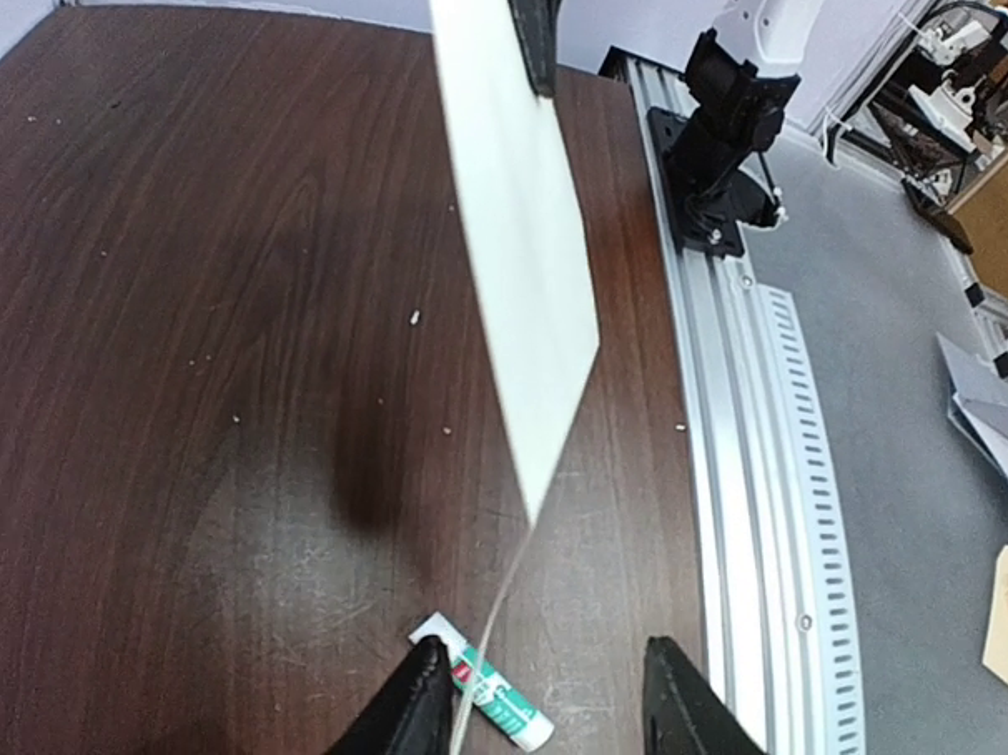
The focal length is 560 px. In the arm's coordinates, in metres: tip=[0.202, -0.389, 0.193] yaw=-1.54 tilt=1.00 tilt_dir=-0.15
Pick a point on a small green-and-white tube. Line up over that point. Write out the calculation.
Small green-and-white tube: at (496, 697)
Going straight down, the gripper lands at: (445, 670)
Offset right in the image: about 0.023 m
Offset up in the image: about -0.013 m
Image right, in the arm's axes = (cos(yaw), sin(yaw)) = (cos(-1.54), sin(-1.54)) = (0.031, -1.000)
Image up, in the arm's axes = (-sin(yaw), cos(yaw)) = (1.000, 0.031)
Move = offset right * image right + offset up * image up = 0.023 * (0.031, -1.000) + (-0.013) * (1.000, 0.031) = (-0.012, -0.023) m
New position = tip + move = (0.202, -0.389) + (-0.012, -0.023) = (0.190, -0.412) m
Distance to move = sqrt((-0.012)^2 + (-0.023)^2) = 0.026 m
Lined up before the move (within 0.02 m)? 0.026 >= 0.02, so no
